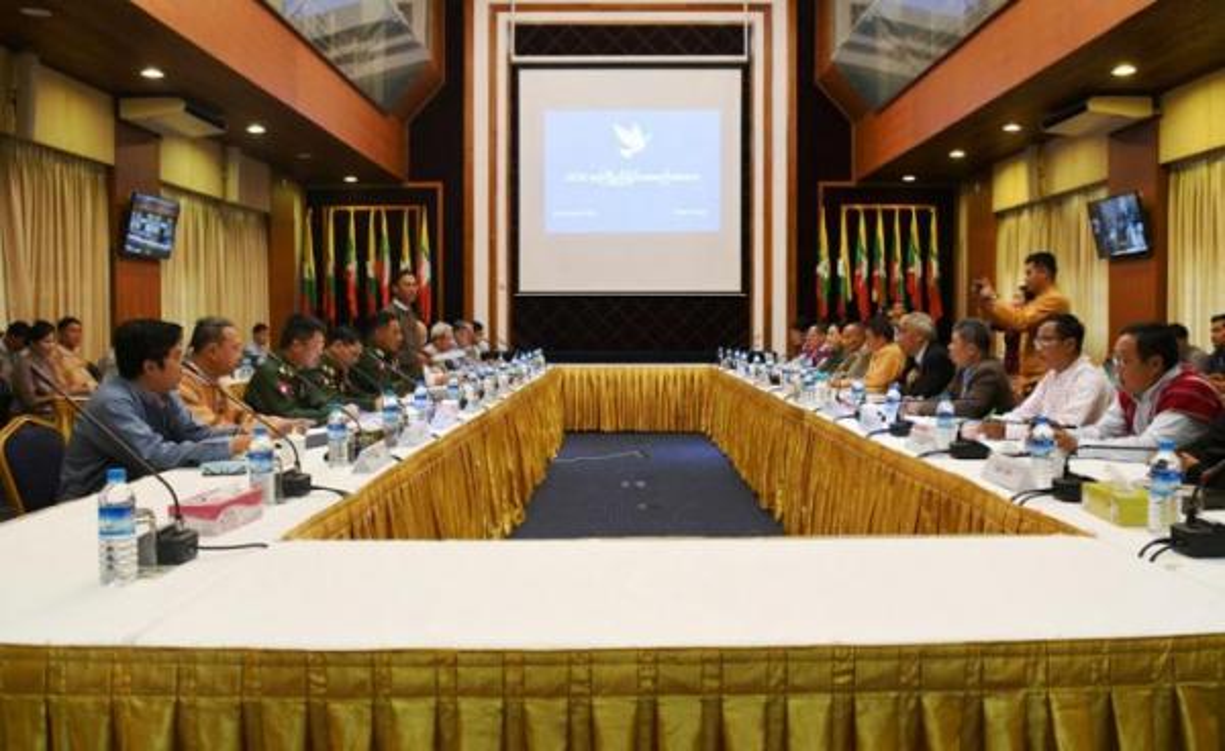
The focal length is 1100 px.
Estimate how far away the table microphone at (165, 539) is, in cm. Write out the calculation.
Edges: (47, 377), (150, 566)
Physical size parallel to the image plane ≈ 33.0 cm
Size in the image = √((150 − 47)² + (566 − 377)²) = 215 px
Distance = focal length × physical size ÷ size in the image = 1100 × 33.0 ÷ 215 = 168.8 cm
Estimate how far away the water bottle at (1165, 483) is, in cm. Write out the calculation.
Edges: (1165, 440), (1165, 535)
Physical size parallel to the image plane ≈ 16.9 cm
Size in the image = 535 − 440 = 95 px
Distance = focal length × physical size ÷ size in the image = 1100 × 16.9 ÷ 95 = 195.7 cm
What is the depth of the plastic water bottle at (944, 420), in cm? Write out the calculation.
Edges: (945, 396), (945, 450)
Physical size parallel to the image plane ≈ 15.8 cm
Size in the image = 450 − 396 = 54 px
Distance = focal length × physical size ÷ size in the image = 1100 × 15.8 ÷ 54 = 321.9 cm
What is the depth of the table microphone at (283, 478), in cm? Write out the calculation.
Edges: (183, 362), (309, 493)
Physical size parallel to the image plane ≈ 38.5 cm
Size in the image = √((309 − 183)² + (493 − 362)²) = 182 px
Distance = focal length × physical size ÷ size in the image = 1100 × 38.5 ÷ 182 = 232.7 cm
